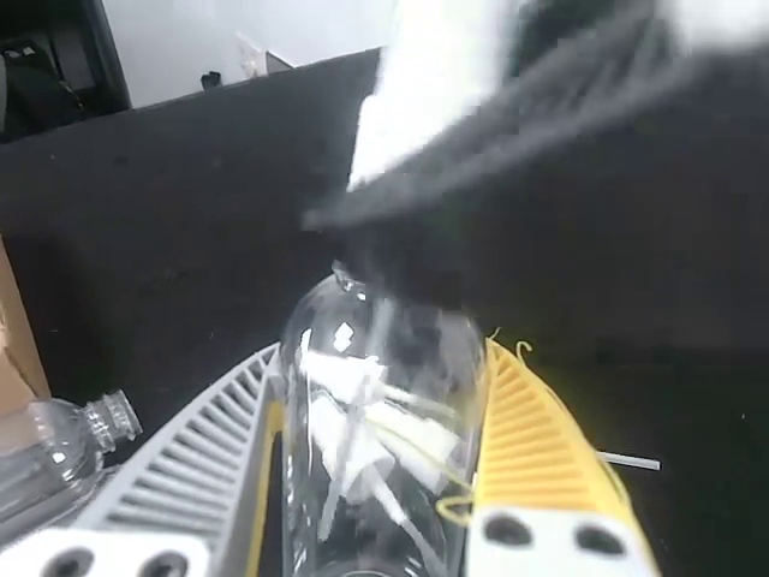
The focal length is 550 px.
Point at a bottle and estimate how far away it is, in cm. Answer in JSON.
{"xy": [54, 441], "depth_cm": 19.3}
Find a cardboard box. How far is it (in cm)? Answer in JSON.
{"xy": [22, 378], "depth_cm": 19.0}
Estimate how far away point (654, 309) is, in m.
0.285
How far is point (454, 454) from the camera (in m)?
0.106
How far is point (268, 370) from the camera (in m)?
0.112
